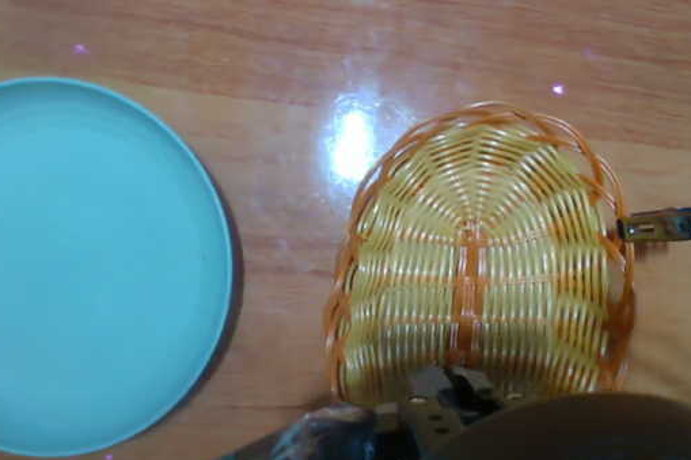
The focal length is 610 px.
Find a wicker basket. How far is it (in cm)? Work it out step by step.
Pixel: (482, 251)
Opposite edges: (337, 259), (623, 243)
Span in pixels = sqrt((623 - 337)^2 + (259 - 243)^2) = 286 px
Real span: about 14.2 cm
Depth = focal length * real span / span in pixels = 610 * 14.2 / 286 = 30.3 cm
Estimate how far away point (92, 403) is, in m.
0.343
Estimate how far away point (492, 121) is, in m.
0.308
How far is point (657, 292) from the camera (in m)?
0.338
